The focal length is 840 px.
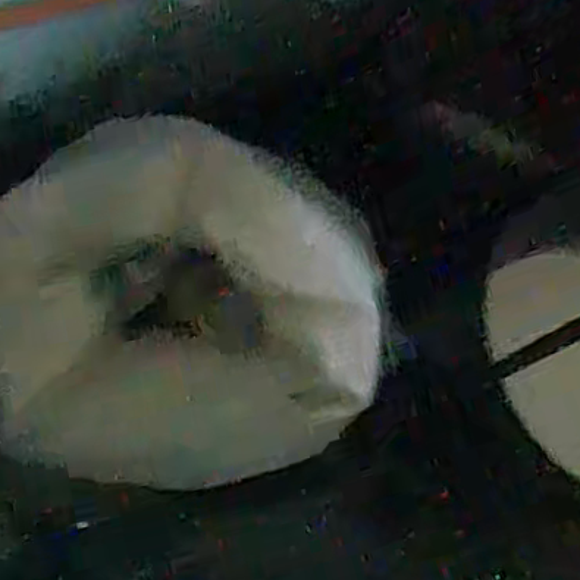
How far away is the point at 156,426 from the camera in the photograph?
2.413 feet

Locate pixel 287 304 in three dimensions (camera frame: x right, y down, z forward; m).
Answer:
(-0.004, 0.012, 0.708)

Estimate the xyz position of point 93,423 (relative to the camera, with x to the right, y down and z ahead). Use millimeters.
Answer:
(-179, 121, 742)

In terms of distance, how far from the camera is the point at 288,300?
70.5cm

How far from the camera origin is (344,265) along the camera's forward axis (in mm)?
685

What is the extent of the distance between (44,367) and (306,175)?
11.40 inches

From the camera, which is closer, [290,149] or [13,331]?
[290,149]

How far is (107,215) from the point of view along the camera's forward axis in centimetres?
66.7

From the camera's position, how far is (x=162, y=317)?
2.363 ft

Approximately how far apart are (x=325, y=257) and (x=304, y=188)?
61mm

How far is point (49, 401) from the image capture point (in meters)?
0.740

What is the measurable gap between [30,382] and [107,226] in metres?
0.173

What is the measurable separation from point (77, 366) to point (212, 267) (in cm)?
15.6

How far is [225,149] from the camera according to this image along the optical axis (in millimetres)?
637

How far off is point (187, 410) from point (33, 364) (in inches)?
5.69

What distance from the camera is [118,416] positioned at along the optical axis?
73.8cm

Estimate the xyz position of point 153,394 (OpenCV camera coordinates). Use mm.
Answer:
(-122, 93, 736)

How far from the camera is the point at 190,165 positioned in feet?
2.115

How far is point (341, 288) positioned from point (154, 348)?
0.173 m
